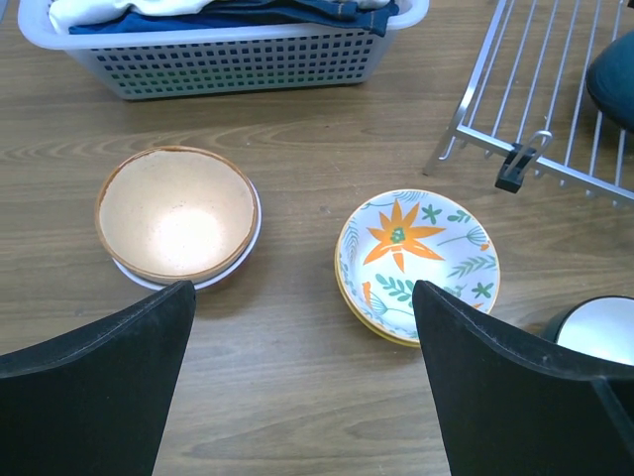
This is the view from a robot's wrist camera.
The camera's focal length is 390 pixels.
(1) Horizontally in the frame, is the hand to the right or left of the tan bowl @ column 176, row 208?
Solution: right
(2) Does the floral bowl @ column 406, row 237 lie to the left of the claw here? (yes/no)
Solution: No
